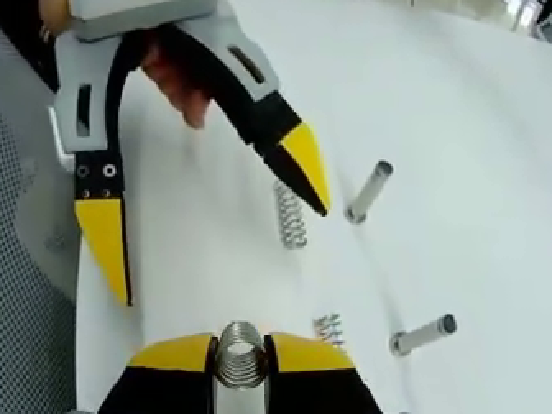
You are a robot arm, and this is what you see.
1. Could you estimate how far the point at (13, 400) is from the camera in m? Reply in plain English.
It's about 0.144 meters away.
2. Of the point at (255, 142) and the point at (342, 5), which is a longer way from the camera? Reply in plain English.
The point at (342, 5) is the more distant one.
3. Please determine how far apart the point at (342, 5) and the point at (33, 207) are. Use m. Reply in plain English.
About 0.490 meters.
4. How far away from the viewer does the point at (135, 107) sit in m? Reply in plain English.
The camera is 0.291 meters from the point at (135, 107).
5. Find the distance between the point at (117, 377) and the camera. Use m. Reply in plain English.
It's roughly 0.176 meters from the lens.
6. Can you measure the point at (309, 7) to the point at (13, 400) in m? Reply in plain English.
About 0.550 meters apart.
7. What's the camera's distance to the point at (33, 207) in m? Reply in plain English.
I'd estimate 0.206 meters.
